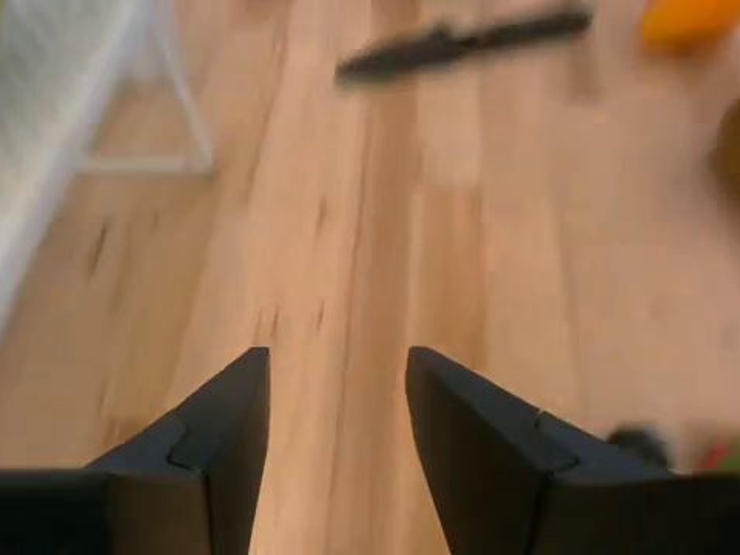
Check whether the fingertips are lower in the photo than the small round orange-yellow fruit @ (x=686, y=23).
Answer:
yes
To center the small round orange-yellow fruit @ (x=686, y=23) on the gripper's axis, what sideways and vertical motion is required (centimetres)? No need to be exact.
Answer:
right by 26 centimetres; up by 11 centimetres
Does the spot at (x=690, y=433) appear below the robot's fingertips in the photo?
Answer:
yes
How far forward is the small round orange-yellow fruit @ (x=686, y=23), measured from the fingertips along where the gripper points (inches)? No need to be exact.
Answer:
11 inches
